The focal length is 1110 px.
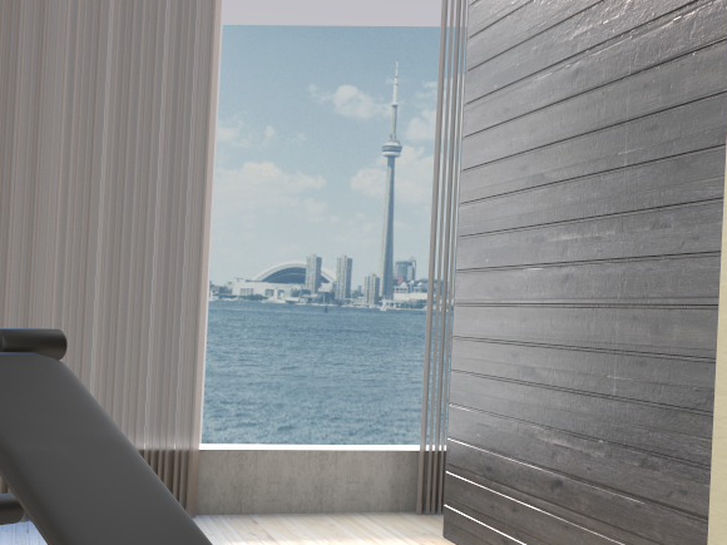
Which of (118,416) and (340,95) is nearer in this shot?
(118,416)

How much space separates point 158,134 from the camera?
4.41 meters

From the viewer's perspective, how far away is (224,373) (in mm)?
35281

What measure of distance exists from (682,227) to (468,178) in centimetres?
151

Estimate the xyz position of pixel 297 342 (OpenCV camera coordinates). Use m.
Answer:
(-2.03, 2.19, 34.78)

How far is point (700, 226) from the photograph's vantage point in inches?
104

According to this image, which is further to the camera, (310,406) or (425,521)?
(310,406)

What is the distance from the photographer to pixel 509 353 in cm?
368

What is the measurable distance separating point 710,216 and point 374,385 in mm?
31746

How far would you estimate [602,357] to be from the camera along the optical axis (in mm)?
3062

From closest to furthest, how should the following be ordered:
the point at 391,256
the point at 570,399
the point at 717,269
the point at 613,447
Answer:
1. the point at 717,269
2. the point at 613,447
3. the point at 570,399
4. the point at 391,256

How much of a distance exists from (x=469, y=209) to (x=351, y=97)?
102 feet

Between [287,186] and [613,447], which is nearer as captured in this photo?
[613,447]

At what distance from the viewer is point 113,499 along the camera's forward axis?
2.44 meters

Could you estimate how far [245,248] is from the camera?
35.3 metres

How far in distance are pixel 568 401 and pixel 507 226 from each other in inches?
29.9

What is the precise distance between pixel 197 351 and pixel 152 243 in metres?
0.45

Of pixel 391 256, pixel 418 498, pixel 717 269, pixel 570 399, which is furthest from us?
pixel 391 256

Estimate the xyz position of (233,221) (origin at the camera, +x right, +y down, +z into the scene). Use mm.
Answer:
(-4043, -1602, 35484)

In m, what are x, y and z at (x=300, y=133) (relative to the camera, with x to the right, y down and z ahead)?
(-1.94, -4.32, 35.09)

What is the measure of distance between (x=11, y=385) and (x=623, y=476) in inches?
61.3

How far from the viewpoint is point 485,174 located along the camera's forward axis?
3.98m

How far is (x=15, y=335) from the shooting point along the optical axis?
113 inches
